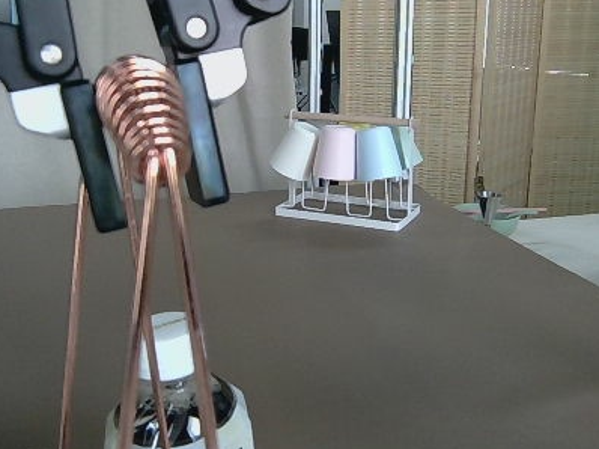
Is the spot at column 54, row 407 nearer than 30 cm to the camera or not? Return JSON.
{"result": false}

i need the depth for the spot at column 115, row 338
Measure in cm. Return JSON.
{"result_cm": 76.1}

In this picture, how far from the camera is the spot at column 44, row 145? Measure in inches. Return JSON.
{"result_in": 71.8}

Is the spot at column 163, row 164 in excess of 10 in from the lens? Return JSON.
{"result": false}

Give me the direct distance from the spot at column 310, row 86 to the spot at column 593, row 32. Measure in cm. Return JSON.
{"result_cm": 92.0}

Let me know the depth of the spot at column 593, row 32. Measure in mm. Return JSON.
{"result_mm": 2162}

